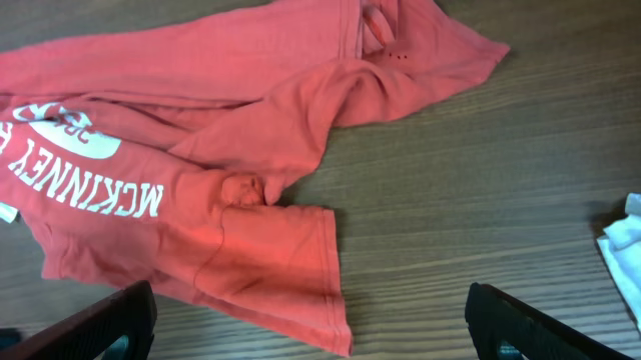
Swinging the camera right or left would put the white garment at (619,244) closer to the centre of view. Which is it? right
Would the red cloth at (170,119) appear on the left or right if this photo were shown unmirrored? left
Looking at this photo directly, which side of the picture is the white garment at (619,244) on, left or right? right
